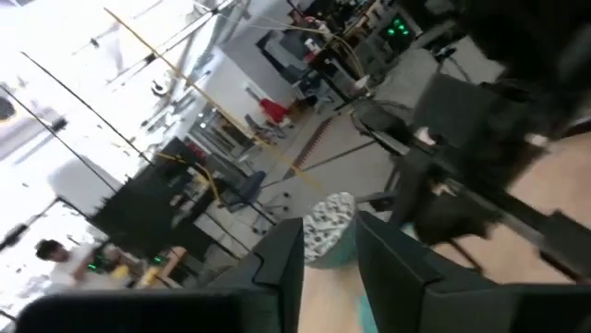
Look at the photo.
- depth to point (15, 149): 3.312 meters
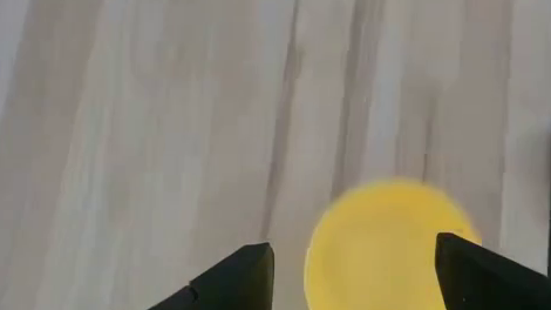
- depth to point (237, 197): 0.286 meters
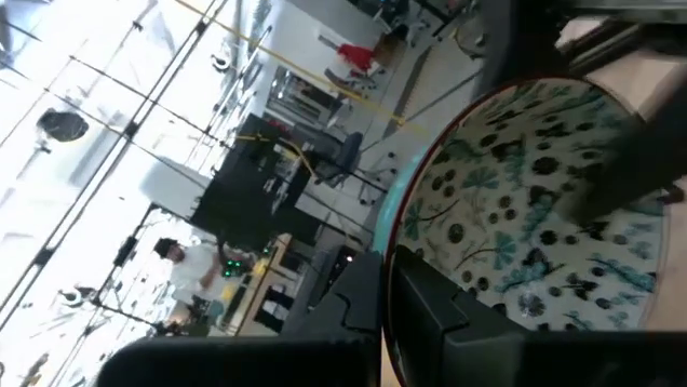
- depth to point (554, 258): 0.153 meters
